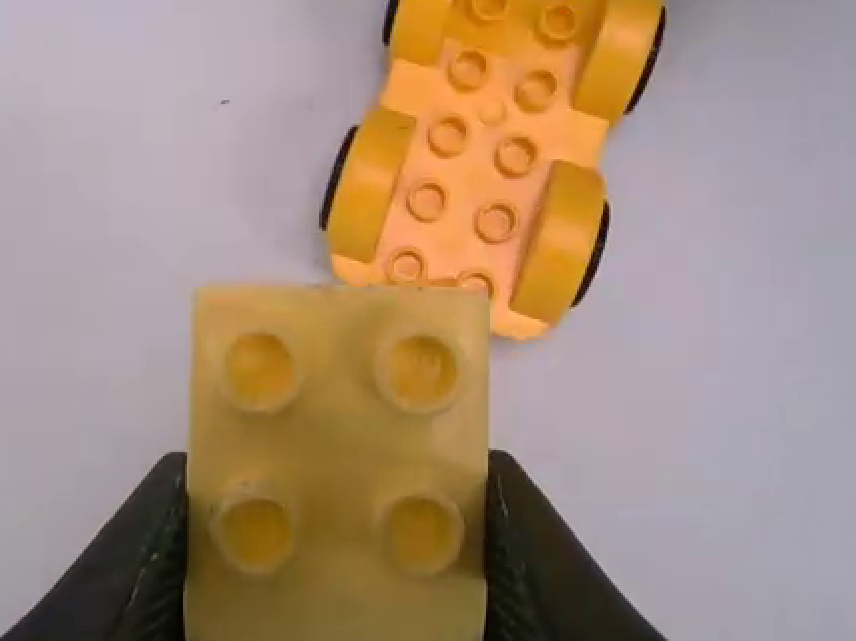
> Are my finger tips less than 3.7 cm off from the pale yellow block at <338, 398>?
Yep
